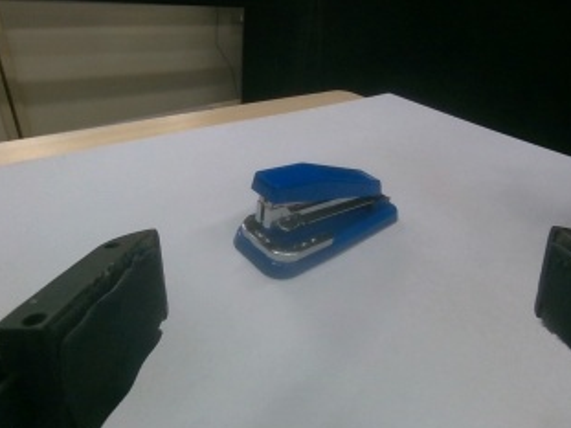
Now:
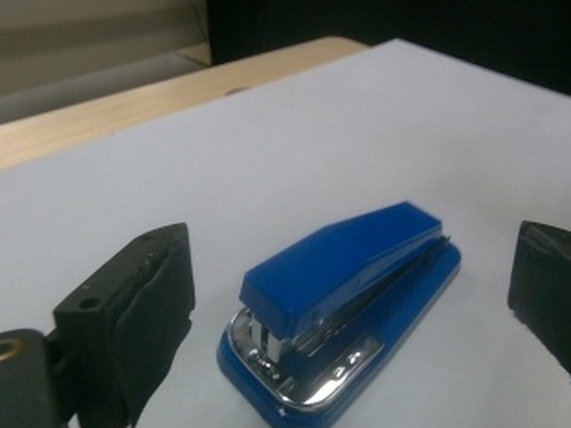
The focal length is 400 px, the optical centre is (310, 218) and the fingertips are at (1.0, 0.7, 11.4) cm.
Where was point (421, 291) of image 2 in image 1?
[365, 222]
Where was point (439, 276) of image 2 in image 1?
[380, 218]
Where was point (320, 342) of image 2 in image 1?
[294, 224]
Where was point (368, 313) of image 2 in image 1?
[326, 221]
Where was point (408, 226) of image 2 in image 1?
[356, 176]
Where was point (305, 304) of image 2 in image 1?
[284, 185]
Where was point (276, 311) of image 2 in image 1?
[268, 186]
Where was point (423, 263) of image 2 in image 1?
[368, 208]
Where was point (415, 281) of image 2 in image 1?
[362, 217]
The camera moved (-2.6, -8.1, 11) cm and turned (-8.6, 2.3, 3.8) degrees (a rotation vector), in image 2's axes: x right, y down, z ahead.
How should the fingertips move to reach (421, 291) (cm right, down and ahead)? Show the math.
Same point in image 1: (365, 222)
Lens distortion: small
Without the rotation = (365, 222) rotated by (8.6, -2.3, -3.8) degrees = (347, 159)
Shift in y = 159 − 291 = -132 px
Pixels from centre = 159 − 218 = -59 px
Depth = (focal length × move down − pixels from centre × move ahead) ÷ shift = (400 × (-8.1) − (-59) × 11) ÷ (-132) = (-3240 − (-649)) ÷ (-132) = -2591 ÷ (-132) = 19.6 cm
Right of the camera = (x − centre x) × depth ÷ focal length = (421 − 310) × 19.6 ÷ 400 = 5.4 cm
Down from the camera = (y − centre y) × depth ÷ focal length = (291 − 218) × 19.6 ÷ 400 = 3.6 cm
Offset = (right, down, depth) − fingertips = (5.4, 3.6, 19.6) − (1.0, 0.7, 11.4) = (4.4, 2.9, 8.2) cm
Between the fingers? no
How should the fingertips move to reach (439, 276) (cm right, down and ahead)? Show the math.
Same point in image 1: (380, 218)
Lens distortion: small
Without the rotation = (380, 218) rotated by (8.6, -2.3, -3.8) degrees = (362, 154)
Shift in y = 154 − 276 = -122 px
Pixels from centre = 154 − 218 = -64 px
Depth = (focal length × move down − pixels from centre × move ahead) ÷ shift = (400 × (-8.1) − (-64) × 11) ÷ (-122) = (-3240 − (-704)) ÷ (-122) = -2536 ÷ (-122) = 20.8 cm
Right of the camera = (x − centre x) × depth ÷ focal length = (439 − 310) × 20.8 ÷ 400 = 6.7 cm
Down from the camera = (y − centre y) × depth ÷ focal length = (276 − 218) × 20.8 ÷ 400 = 3.0 cm
Offset = (right, down, depth) − fingertips = (6.7, 3.0, 20.8) − (1.0, 0.7, 11.4) = (5.7, 2.3, 9.4) cm
Between the fingers? no
